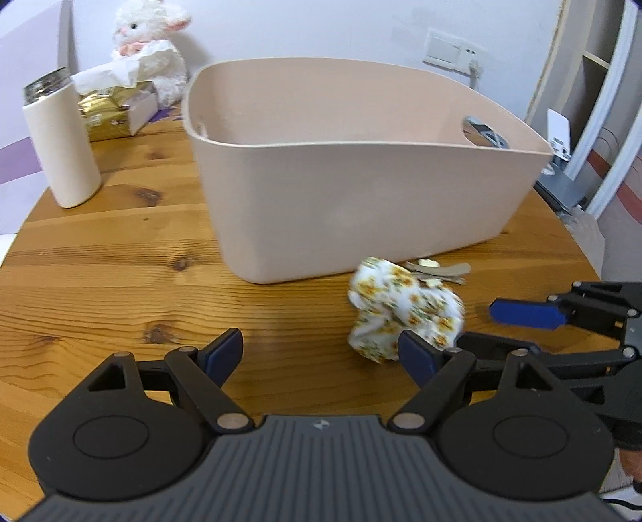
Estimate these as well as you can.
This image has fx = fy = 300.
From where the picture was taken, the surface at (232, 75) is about 24.0 cm away.
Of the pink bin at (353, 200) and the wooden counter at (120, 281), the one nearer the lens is the pink bin.
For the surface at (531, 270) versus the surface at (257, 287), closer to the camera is the surface at (257, 287).
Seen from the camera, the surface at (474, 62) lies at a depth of 52.6 cm.
